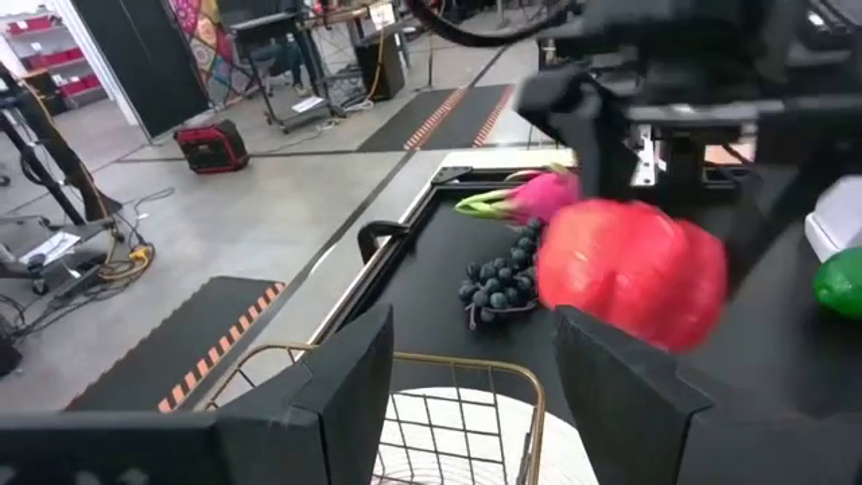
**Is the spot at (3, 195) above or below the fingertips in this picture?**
above

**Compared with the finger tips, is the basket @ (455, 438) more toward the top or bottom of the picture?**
bottom

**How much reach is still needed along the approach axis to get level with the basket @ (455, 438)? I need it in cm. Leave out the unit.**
19.2

